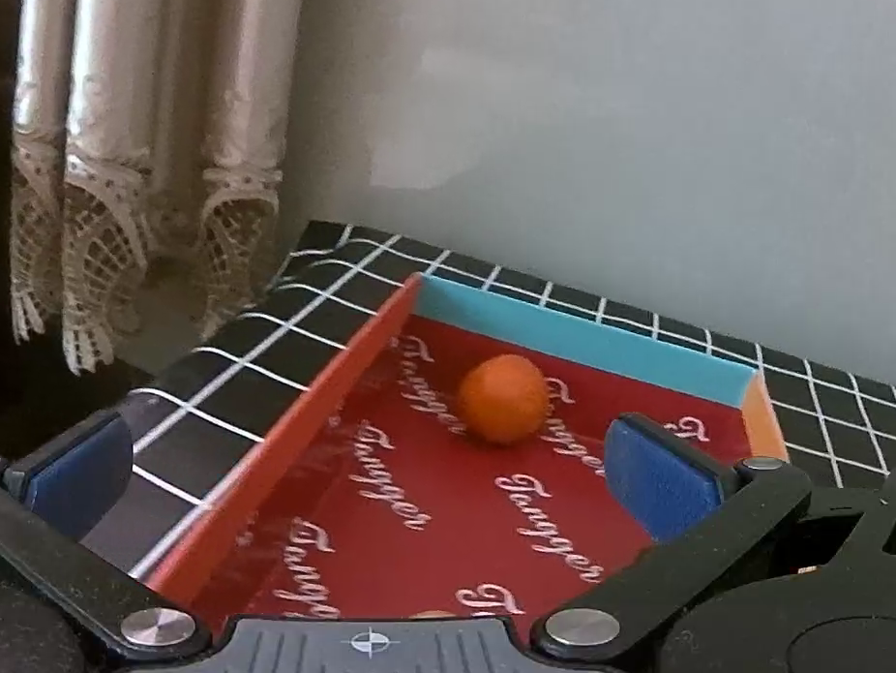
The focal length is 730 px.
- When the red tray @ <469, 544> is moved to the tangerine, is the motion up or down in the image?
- up
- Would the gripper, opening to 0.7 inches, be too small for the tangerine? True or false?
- true
